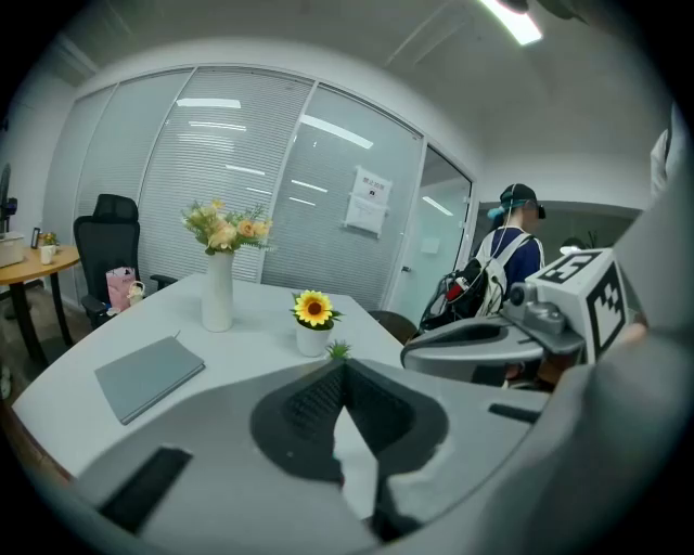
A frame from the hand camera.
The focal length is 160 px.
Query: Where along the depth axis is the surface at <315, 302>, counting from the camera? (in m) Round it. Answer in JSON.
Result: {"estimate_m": 0.4}
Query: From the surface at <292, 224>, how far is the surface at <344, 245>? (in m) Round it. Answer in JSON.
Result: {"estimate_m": 0.4}
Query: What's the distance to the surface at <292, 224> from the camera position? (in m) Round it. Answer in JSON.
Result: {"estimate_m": 1.1}
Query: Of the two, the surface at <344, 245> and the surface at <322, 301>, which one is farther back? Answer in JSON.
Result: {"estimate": "surface at <344, 245>"}
